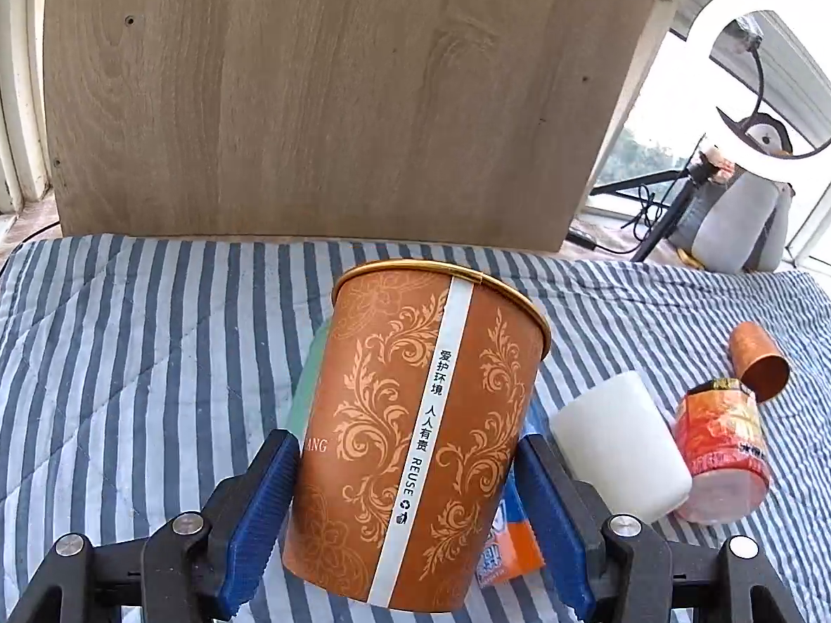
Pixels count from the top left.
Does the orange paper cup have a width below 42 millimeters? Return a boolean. False
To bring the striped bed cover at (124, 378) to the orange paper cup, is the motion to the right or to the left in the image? Right.
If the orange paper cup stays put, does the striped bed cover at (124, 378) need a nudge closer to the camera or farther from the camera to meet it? Closer.
